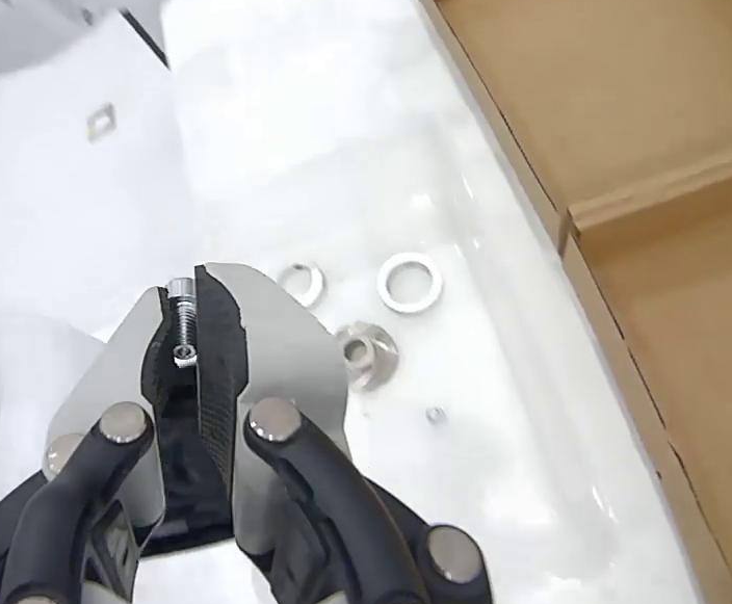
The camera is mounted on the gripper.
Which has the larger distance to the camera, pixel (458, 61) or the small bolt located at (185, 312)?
Between the small bolt located at (185, 312) and pixel (458, 61), the one that lies farther from the camera is pixel (458, 61).
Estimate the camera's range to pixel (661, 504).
From the viewpoint of this photo, pixel (661, 504) is 35.1 centimeters away.
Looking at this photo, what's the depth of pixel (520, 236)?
Along the camera's viewing axis, pixel (520, 236) is 42.6 centimeters out.
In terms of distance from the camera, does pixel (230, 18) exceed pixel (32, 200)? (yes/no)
No.
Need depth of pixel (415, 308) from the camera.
The image puts pixel (415, 308) at a depth of 41.7 centimeters.
